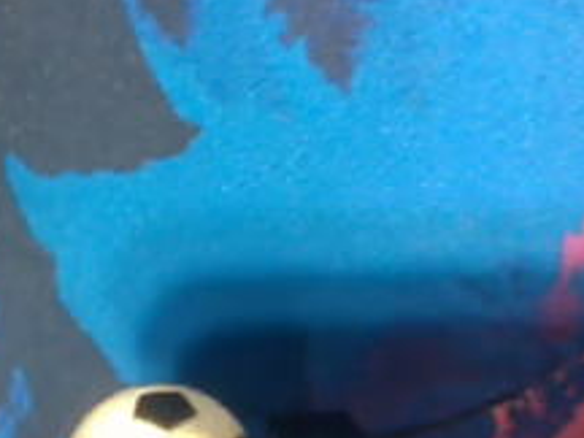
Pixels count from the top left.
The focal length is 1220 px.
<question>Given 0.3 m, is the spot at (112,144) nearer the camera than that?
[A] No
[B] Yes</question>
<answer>B</answer>
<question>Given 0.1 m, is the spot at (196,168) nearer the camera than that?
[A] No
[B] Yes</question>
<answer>A</answer>
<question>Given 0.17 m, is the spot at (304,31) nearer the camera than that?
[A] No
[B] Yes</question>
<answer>A</answer>
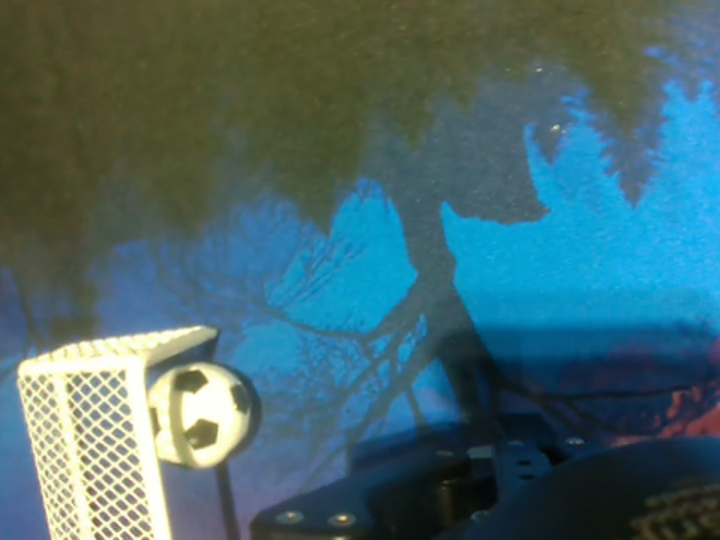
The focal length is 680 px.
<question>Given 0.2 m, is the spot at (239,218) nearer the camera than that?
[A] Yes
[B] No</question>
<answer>B</answer>
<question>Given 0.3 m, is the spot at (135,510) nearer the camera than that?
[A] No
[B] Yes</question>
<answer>B</answer>
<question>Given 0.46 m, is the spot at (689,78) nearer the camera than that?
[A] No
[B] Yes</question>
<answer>B</answer>
